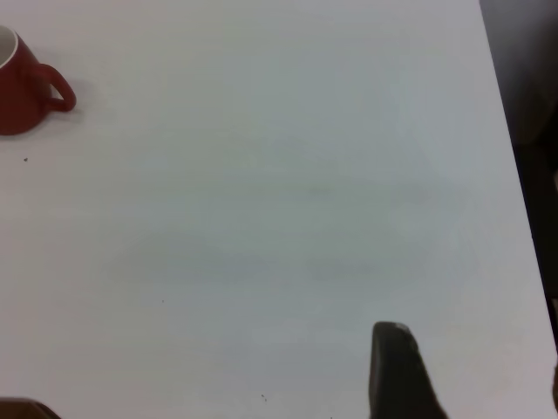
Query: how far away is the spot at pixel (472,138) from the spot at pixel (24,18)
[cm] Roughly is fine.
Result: Approximately 57 centimeters.
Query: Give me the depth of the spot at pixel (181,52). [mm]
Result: That's 653 millimeters.
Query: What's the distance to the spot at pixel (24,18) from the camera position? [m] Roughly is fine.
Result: That's 0.68 meters.
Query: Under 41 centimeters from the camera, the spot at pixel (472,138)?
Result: nope
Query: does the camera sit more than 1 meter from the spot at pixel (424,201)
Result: nope
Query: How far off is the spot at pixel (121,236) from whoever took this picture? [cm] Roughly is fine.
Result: Depth: 53 centimeters.
